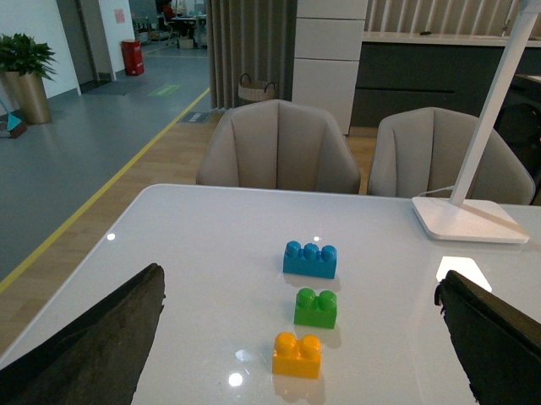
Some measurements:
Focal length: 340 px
Distance (the point at x=448, y=302, the yellow block located at x=296, y=355)	37.3 centimeters.
closest to lens, the yellow block located at x=296, y=355 or the point at x=96, y=319	The point at x=96, y=319.
the point at x=403, y=223 observed depth	79.0 centimeters.
range to the point at x=303, y=318	51.3 centimeters.
the point at x=448, y=302 distance to camera	9.5 centimeters.
the point at x=324, y=170 or the point at x=314, y=272 farther away	The point at x=324, y=170.
estimated depth of the point at x=384, y=268	64.9 centimeters.
